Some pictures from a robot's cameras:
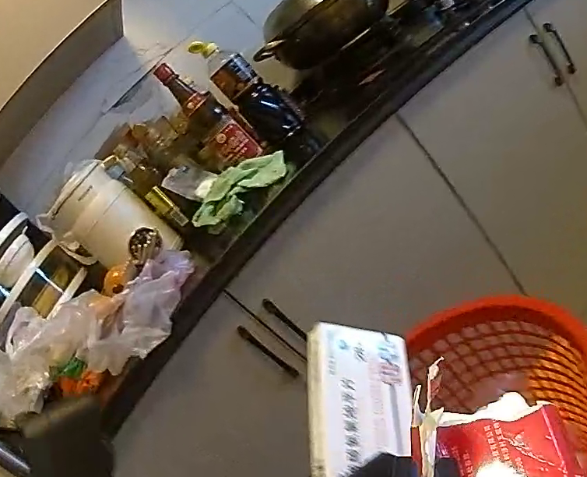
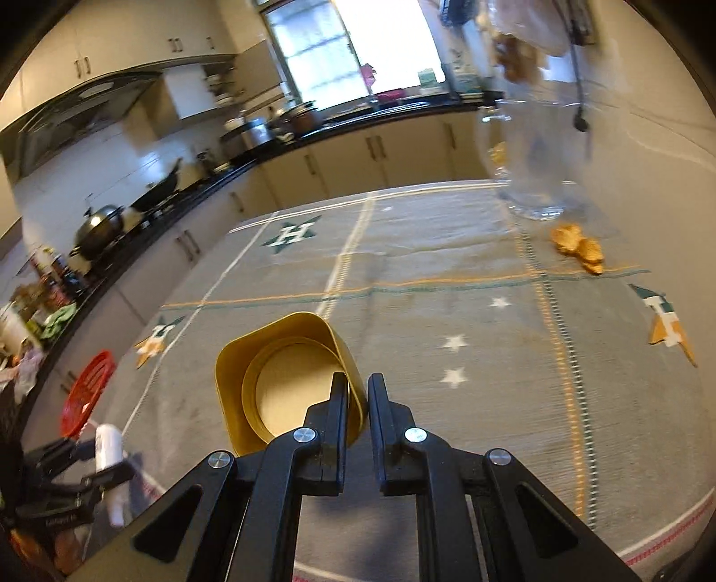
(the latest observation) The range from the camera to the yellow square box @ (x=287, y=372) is 13.5 centimeters.
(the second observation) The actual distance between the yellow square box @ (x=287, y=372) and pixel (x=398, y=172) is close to 142.7 centimeters.
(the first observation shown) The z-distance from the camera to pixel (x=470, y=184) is 81.9 centimeters.
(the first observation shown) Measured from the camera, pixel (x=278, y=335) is 73.7 centimeters away.
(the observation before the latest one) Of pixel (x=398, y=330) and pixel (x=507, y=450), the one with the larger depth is pixel (x=398, y=330).
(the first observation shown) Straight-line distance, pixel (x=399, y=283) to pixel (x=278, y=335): 22.6 centimeters.
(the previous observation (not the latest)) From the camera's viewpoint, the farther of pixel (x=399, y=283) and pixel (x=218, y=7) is pixel (x=218, y=7).
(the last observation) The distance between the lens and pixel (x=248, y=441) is 12.0 centimeters.
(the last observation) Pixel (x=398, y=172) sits 131.3 centimeters from the camera.
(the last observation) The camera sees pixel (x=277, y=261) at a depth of 37.3 centimeters.
